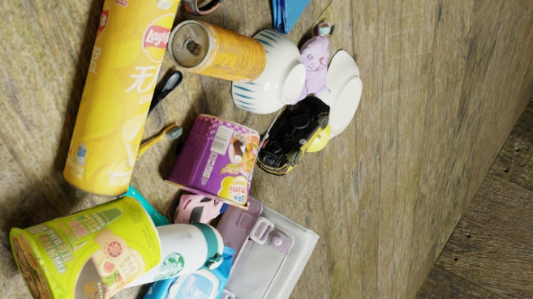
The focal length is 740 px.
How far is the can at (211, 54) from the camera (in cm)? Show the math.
Opposite edges: (168, 41), (265, 65)
Real span across the line of sight ≈ 11.8 cm
Span in pixels = √((265 − 168)² + (65 − 41)²) = 100 px
Distance = focal length × real span / span in pixels = 740 × 11.8 / 100 = 87.3 cm
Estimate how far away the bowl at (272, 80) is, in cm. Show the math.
Opposite edges: (267, 29), (267, 114)
Real span across the line of sight ≈ 11.6 cm
Span in pixels = 114 − 29 = 85 px
Distance = focal length × real span / span in pixels = 740 × 11.6 / 85 = 101.0 cm
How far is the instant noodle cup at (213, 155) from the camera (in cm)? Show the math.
Opposite edges: (170, 169), (249, 196)
Real span across the line of sight ≈ 10.4 cm
Span in pixels = √((249 − 170)² + (196 − 169)²) = 83 px
Distance = focal length × real span / span in pixels = 740 × 10.4 / 83 = 92.7 cm
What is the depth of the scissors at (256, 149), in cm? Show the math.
Opposite edges: (281, 111), (230, 205)
Real span across the line of sight ≈ 15.1 cm
Span in pixels = √((281 − 230)² + (205 − 111)²) = 107 px
Distance = focal length × real span / span in pixels = 740 × 15.1 / 107 = 104.4 cm
